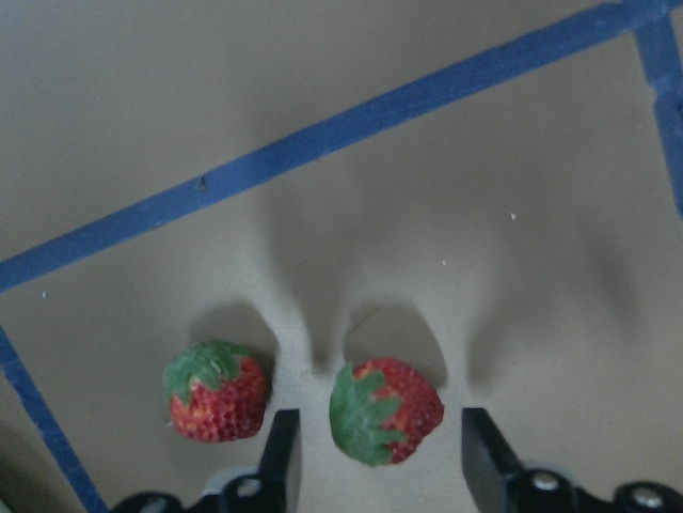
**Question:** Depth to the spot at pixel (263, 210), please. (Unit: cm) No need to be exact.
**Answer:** 16

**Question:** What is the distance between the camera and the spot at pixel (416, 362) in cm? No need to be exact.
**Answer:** 17

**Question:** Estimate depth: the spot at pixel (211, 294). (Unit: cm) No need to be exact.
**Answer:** 17

